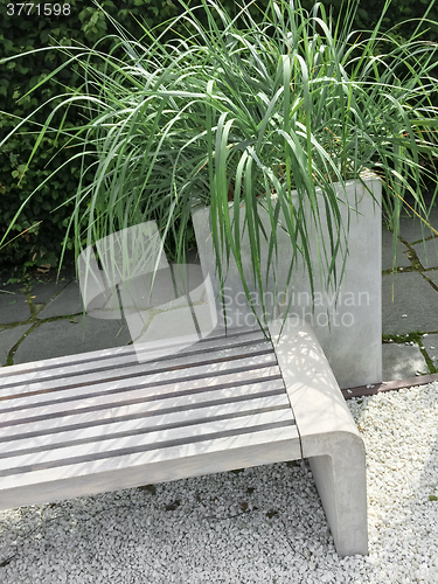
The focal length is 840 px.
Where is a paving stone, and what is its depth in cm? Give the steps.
Pixel: (71, 339)
Edges: (18, 348), (127, 329)
Span in pixels = sqrt((127 - 18)^2 + (348 - 329)^2) = 111 px
Actual span ≈ 43.4 cm
Depth = focal length * actual span / span in pixels = 840 * 43.4 / 111 = 328.4 cm
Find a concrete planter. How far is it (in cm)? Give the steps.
Pixel: (328, 315)
Edges: (195, 229), (380, 315)
Span in pixels = sqrt((380 - 195)^2 + (315 - 229)^2) = 204 px
Actual span ≈ 62.1 cm
Depth = focal length * actual span / span in pixels = 840 * 62.1 / 204 = 255.7 cm
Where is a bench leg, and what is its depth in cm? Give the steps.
Pixel: (326, 432)
Edges: (291, 320), (361, 551)
Span in pixels = sqrt((361 - 291)^2 + (551 - 320)^2) = 241 px
Actual span ≈ 60.9 cm
Depth = focal length * actual span / span in pixels = 840 * 60.9 / 241 = 212.3 cm
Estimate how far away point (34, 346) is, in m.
3.273
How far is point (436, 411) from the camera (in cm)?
256.5
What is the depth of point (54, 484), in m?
2.013
